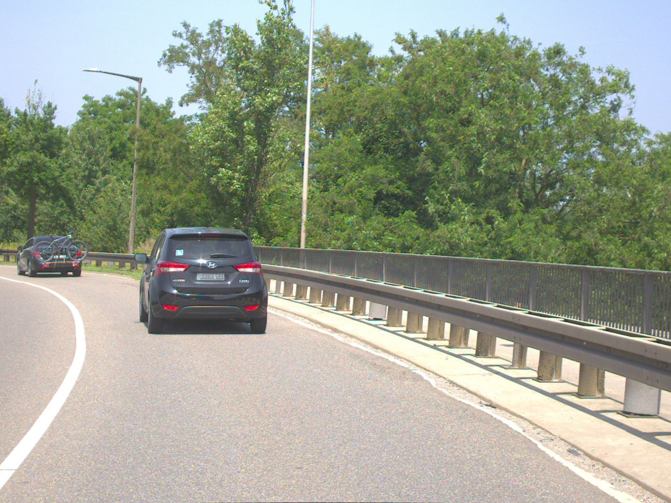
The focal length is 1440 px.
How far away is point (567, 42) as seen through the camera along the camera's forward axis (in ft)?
144

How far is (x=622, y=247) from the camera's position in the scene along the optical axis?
136 ft

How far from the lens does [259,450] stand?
9.98 metres

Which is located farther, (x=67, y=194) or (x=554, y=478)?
(x=67, y=194)

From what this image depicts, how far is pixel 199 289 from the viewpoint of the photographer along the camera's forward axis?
800 inches

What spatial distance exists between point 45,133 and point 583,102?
102 ft

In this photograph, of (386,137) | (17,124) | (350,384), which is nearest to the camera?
(350,384)

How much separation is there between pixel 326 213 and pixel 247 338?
28.5 meters

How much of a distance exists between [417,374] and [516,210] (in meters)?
29.2

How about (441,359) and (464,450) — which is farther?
(441,359)

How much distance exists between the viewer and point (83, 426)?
11195 mm

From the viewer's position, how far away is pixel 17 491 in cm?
831

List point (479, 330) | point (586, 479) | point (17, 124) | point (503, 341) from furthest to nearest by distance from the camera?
point (17, 124) > point (479, 330) > point (503, 341) > point (586, 479)

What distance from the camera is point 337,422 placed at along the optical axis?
11558mm

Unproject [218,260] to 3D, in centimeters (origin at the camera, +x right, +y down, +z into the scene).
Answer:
(-169, 13, 2069)

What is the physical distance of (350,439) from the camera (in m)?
10.6

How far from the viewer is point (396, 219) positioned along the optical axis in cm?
4270

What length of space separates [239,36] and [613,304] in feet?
119

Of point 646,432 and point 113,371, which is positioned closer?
point 646,432

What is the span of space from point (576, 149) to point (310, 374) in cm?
2919

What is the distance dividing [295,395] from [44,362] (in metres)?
4.36

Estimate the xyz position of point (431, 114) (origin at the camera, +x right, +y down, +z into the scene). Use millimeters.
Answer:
(3098, -4386, 46257)

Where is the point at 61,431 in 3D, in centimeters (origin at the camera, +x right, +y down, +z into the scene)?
(-208, 136, 1089)
